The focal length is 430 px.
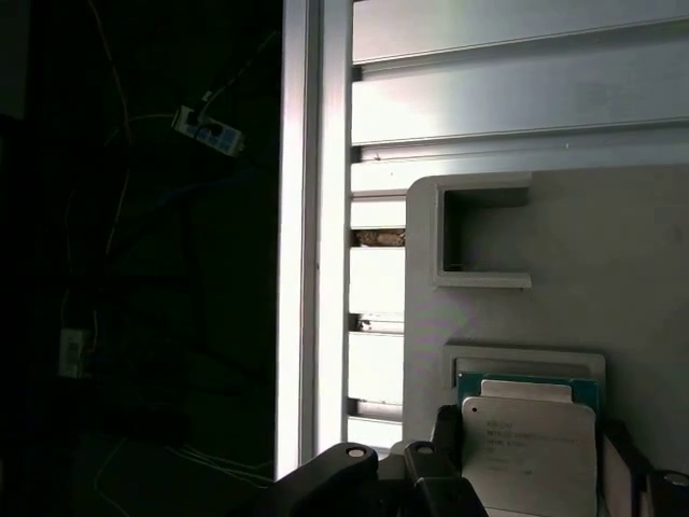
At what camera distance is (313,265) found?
7.83 inches

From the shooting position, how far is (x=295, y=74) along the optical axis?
0.642 feet

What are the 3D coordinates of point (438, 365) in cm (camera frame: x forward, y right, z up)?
(17.5, 3.9, -4.1)

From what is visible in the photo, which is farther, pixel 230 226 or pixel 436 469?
pixel 230 226

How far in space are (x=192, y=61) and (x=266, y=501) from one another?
134.6 cm

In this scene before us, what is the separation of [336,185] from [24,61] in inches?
64.78

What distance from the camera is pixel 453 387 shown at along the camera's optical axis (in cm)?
17.1

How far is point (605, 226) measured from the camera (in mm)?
145

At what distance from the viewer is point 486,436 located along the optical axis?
0.505ft

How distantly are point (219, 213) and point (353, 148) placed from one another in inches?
40.37

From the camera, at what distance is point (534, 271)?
0.156 m

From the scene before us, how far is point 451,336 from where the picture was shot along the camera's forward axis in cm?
17.2

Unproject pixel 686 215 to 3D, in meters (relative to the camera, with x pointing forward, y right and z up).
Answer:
(0.134, 0.109, 0.016)

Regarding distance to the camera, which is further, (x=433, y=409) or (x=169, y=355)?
(x=169, y=355)

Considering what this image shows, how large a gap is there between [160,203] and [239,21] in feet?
1.824

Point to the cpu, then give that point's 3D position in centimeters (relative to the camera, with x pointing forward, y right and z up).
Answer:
(528, 458), at (14.7, 6.5, -6.7)

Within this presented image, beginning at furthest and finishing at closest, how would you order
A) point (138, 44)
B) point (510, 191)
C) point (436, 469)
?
point (138, 44) → point (510, 191) → point (436, 469)

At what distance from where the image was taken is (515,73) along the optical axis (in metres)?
0.160
